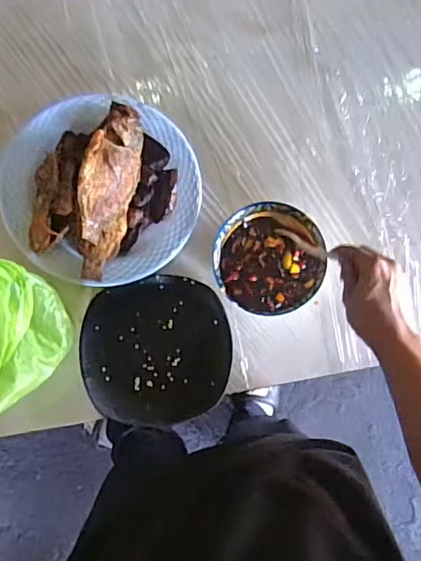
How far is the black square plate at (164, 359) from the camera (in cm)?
68.9
